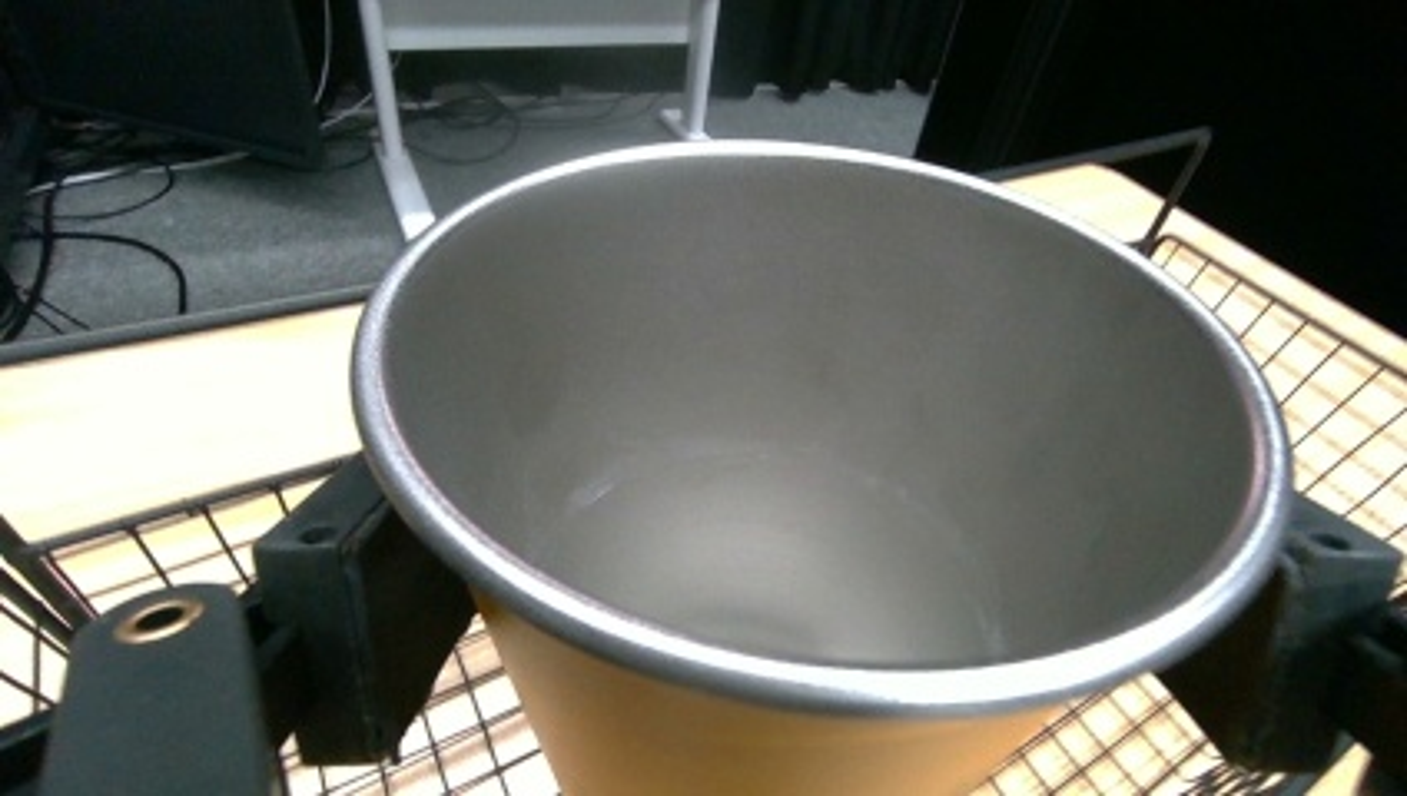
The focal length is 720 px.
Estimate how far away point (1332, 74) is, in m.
0.920
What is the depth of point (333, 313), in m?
0.302
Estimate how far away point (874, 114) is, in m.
2.209
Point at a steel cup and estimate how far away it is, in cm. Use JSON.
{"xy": [831, 499], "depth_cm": 12.1}
